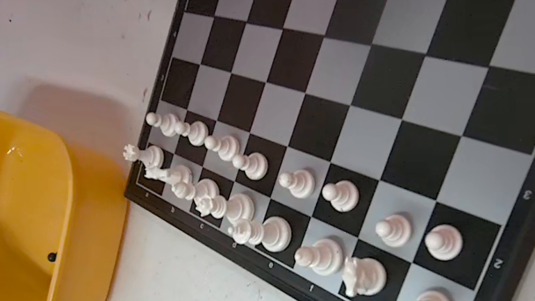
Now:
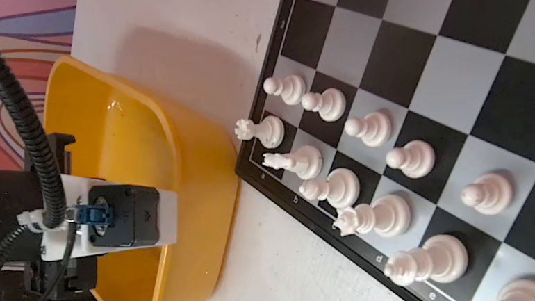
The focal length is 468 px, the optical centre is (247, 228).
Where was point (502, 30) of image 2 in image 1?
[303, 77]
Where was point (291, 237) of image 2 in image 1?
[171, 245]
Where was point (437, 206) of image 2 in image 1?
[271, 199]
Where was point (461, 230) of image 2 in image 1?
[286, 213]
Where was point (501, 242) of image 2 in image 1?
[310, 217]
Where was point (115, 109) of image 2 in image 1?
[14, 154]
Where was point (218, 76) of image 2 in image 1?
[109, 121]
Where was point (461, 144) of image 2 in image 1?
[283, 154]
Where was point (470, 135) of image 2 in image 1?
[288, 147]
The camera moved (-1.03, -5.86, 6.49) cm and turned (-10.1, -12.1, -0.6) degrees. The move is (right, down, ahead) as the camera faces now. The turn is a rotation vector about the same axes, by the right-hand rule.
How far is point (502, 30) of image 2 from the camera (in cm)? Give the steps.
Same point in image 1: (303, 77)
Lens distortion: small, but non-square pixels can throw off triangulation
Depth ≈ 18.9 cm
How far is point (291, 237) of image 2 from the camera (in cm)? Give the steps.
Same point in image 1: (171, 245)
Lens distortion: small
Without the rotation = (171, 245) rotated by (10.1, 12.1, 0.6) degrees = (271, 162)
Disparity in y = 162 − 237 = -75 px
Pixels from centre = 162 − 228 = -66 px
Depth = (focal length × move down − pixels from centre × move ahead) ÷ disparity = (468 × (-5.86) − (-66) × 6.49) ÷ (-75) = (-2742.48 − (-428.34)) ÷ (-75) = -2314.14 ÷ (-75) = 30.9 cm
